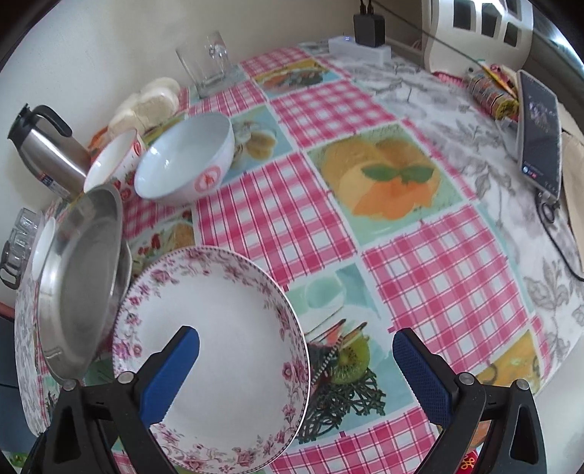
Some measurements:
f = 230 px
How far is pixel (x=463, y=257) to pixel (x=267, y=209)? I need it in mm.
Roughly 171 mm.
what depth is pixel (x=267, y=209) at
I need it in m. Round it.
Roughly 0.20 m.
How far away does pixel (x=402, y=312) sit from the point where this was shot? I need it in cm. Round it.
Roughly 14 cm.
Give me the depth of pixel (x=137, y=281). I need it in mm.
Roughly 169 mm.
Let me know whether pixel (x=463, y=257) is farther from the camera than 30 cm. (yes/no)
No.
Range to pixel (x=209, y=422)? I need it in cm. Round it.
Roughly 13 cm.
